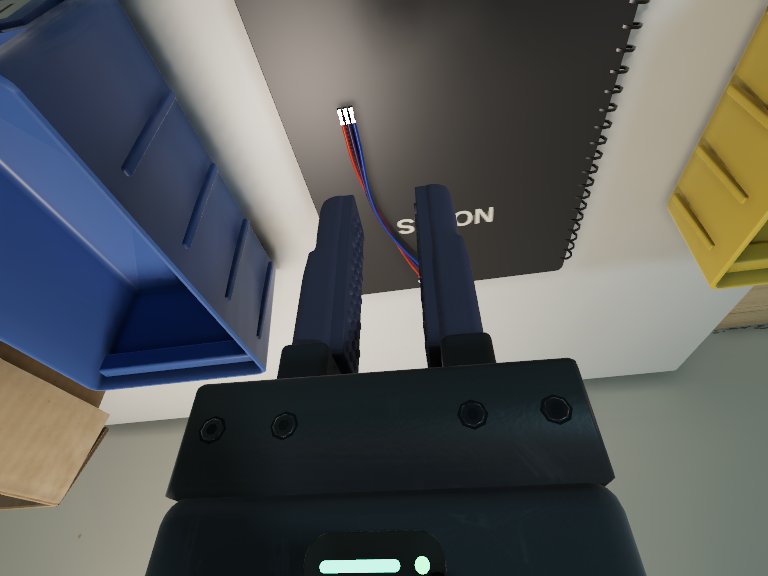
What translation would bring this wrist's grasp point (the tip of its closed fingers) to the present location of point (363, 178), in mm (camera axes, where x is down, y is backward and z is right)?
(-29, -70, -11)

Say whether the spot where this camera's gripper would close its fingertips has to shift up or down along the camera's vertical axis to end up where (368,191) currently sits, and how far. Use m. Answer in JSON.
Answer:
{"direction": "up", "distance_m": 0.024}

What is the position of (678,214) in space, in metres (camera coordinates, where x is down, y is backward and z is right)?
(-0.041, -0.224, 0.163)

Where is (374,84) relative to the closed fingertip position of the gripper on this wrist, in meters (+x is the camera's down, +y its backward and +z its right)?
(-0.059, -0.037, -0.005)

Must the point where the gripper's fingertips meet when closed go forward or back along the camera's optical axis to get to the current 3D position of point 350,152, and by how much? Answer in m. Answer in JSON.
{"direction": "forward", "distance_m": 0.058}

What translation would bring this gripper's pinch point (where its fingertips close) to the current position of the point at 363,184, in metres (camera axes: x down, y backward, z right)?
(-0.027, -0.073, -0.011)

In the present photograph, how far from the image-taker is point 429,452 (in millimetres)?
62

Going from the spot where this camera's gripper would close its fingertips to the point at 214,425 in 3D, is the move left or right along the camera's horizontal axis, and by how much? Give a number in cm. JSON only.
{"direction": "left", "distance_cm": 3.1}

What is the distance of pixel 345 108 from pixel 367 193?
0.046 m

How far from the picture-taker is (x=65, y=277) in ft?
0.745

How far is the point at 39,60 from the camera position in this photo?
0.109 metres

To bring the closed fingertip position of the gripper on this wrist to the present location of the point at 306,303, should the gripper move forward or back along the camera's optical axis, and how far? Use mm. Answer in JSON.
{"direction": "back", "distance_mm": 31}

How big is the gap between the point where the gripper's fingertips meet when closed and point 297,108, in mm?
78

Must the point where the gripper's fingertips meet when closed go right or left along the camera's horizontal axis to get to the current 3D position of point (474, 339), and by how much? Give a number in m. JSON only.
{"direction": "right", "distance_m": 0.017}

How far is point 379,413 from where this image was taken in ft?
0.221

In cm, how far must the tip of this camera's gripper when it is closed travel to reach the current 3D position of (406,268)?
13.1

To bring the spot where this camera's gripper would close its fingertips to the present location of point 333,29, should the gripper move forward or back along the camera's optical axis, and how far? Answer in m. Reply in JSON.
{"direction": "forward", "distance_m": 0.021}

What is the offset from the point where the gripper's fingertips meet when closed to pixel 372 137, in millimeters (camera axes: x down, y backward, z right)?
(-44, -56, -6)
